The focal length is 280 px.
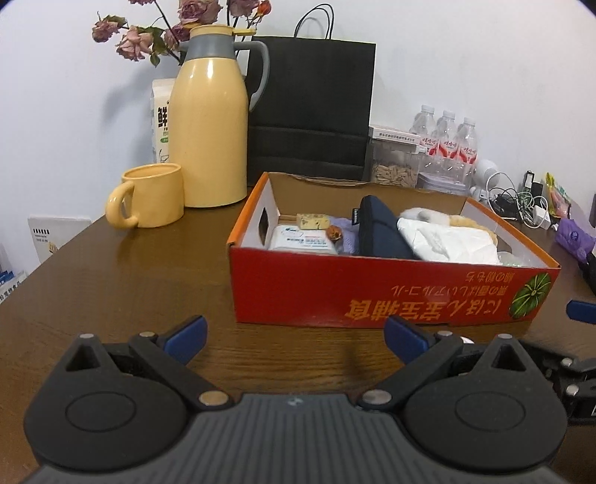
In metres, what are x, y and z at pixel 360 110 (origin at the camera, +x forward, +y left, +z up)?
(0.483, -0.125, 0.268)

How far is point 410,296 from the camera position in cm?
19.7

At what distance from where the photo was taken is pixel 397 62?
521mm

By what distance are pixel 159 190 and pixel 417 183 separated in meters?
0.524

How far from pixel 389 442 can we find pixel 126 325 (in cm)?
22.3

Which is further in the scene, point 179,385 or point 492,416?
point 179,385

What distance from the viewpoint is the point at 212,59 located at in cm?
34.4

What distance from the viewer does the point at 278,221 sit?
15.46 inches

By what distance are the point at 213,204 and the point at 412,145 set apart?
0.380 metres

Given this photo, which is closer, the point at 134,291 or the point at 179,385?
the point at 179,385

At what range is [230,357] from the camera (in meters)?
0.184

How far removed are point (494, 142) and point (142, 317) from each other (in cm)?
85.9

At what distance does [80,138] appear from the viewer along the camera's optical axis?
0.607 m

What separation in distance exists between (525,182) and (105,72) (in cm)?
126.1

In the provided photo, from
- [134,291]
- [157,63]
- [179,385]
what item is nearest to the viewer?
[179,385]

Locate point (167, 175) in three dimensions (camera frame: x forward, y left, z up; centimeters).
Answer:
(34.3, 17.7, 9.9)

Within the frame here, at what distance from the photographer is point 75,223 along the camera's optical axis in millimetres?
731

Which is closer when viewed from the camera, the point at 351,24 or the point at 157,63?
the point at 157,63

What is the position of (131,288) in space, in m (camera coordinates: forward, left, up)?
(0.239, 0.163, -0.040)

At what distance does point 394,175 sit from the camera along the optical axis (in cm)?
52.6

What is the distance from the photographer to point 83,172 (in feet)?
2.161

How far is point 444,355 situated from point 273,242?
197 millimetres

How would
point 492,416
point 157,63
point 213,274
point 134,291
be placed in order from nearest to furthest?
1. point 492,416
2. point 134,291
3. point 213,274
4. point 157,63
